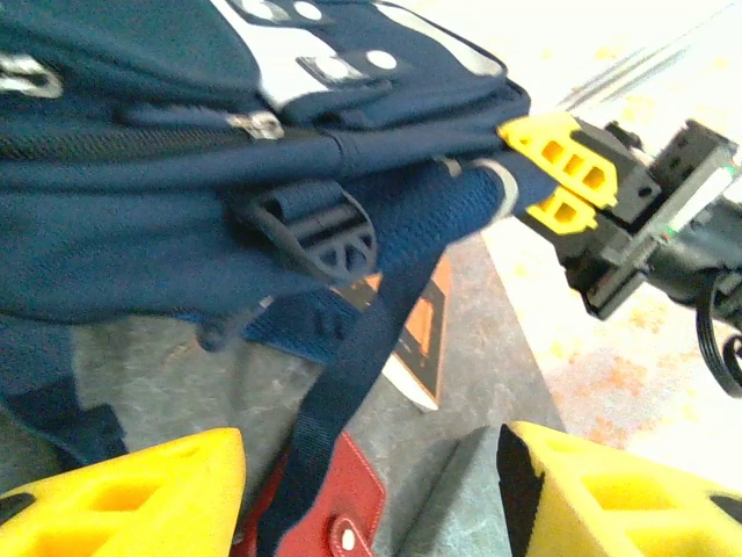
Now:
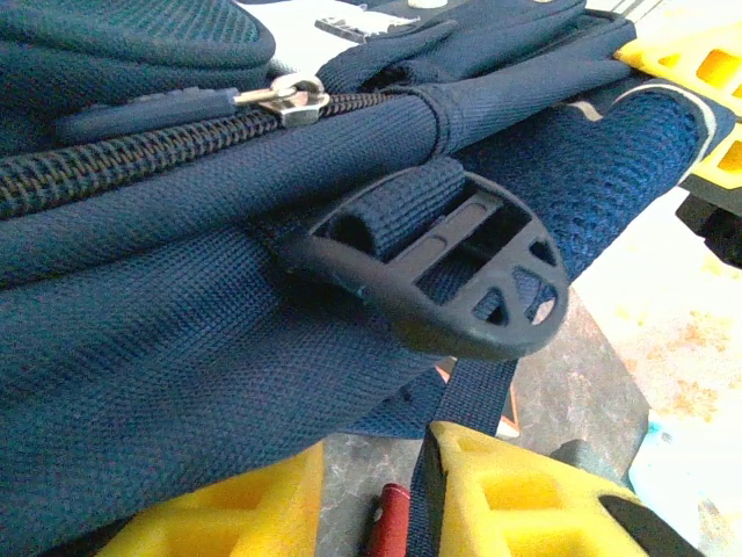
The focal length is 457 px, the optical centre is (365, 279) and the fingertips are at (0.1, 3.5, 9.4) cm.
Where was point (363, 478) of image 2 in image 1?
[296, 398]
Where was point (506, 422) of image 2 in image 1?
[427, 395]
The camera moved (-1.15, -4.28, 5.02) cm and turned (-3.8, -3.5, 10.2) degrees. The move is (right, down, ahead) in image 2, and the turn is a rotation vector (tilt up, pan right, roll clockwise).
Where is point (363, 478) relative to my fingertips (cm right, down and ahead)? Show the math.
Same point in image 1: (296, 398)
Lens distortion: small
Corrected for the turn = (296, 398) rotated by (3.8, 3.5, -10.2) degrees = (344, 373)
Disparity in y = 373 - 478 = -105 px
Pixels from centre = 373 - 279 = 94 px
Depth = (focal length * move down - pixels from centre * move ahead) / disparity = (457 * (-4.28) - 94 * 5.02) / (-105) = (-1955.96 - 471.88) / (-105) = -2427.84 / (-105) = 23.1 cm
Right of the camera = (x - centre x) * depth / focal length = (363 - 365) * 23.1 / 457 = -0.1 cm
Down from the camera = (y - centre y) * depth / focal length = (478 - 279) * 23.1 / 457 = 10.1 cm
Offset = (right, down, depth) - fingertips = (-0.1, 10.1, 23.1) - (0.1, 3.5, 9.4) = (-0.2, 6.6, 13.7) cm
Between the fingers? no
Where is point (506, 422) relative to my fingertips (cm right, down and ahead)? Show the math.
Same point in image 1: (427, 395)
Lens distortion: small
Corrected for the turn = (427, 395) rotated by (3.8, 3.5, -10.2) degrees = (471, 349)
Disparity in y = 349 - 422 = -73 px
Pixels from centre = 349 - 279 = 70 px
Depth = (focal length * move down - pixels from centre * move ahead) / disparity = (457 * (-4.28) - 70 * 5.02) / (-73) = (-1955.96 - 351.4) / (-73) = -2307.36 / (-73) = 31.6 cm
Right of the camera = (x - centre x) * depth / focal length = (506 - 365) * 31.6 / 457 = 9.7 cm
Down from the camera = (y - centre y) * depth / focal length = (422 - 279) * 31.6 / 457 = 9.9 cm
Offset = (right, down, depth) - fingertips = (9.7, 9.9, 31.6) - (0.1, 3.5, 9.4) = (9.6, 6.4, 22.2) cm
Between the fingers? no
